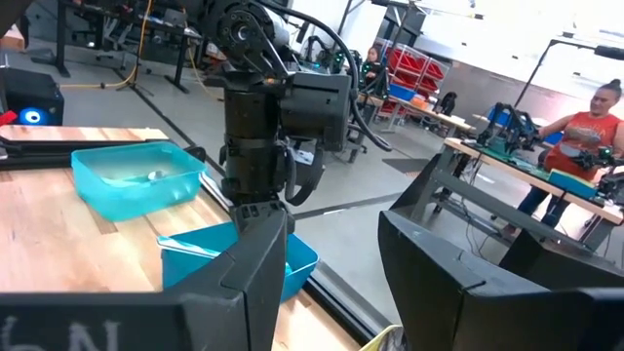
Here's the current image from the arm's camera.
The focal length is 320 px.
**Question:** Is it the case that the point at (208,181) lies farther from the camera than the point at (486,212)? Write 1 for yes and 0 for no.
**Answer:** 0

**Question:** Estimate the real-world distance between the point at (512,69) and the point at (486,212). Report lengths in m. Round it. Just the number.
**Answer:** 2.7

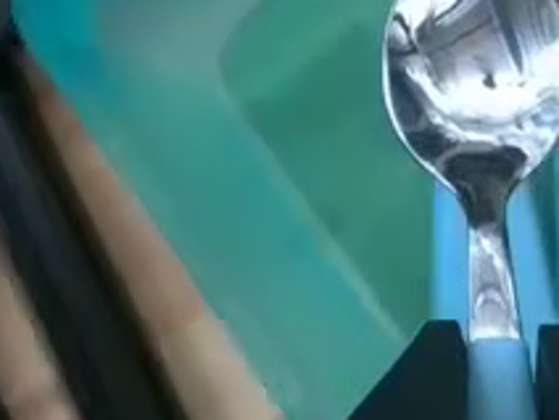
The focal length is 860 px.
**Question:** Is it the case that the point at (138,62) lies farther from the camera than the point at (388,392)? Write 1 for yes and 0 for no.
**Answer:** 1

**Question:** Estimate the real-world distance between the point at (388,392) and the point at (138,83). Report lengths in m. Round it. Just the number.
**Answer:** 0.2

